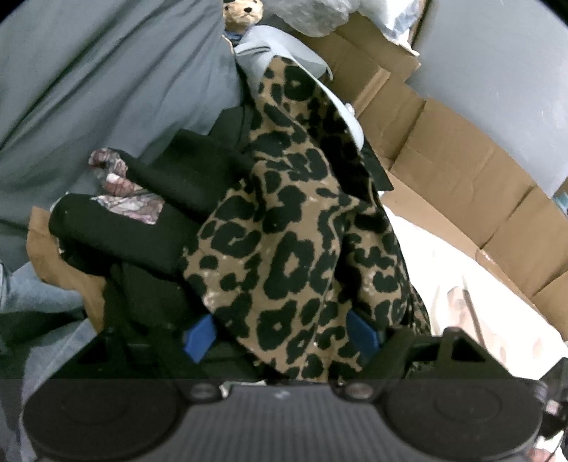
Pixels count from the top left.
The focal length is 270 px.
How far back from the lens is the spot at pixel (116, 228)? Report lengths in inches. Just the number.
6.4
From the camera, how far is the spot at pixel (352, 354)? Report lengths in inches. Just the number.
6.6
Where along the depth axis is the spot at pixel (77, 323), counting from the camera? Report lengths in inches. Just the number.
5.4
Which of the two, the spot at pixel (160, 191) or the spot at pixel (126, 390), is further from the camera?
spot at pixel (160, 191)
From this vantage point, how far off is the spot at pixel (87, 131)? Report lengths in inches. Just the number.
9.0
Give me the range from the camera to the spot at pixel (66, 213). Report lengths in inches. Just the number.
6.0
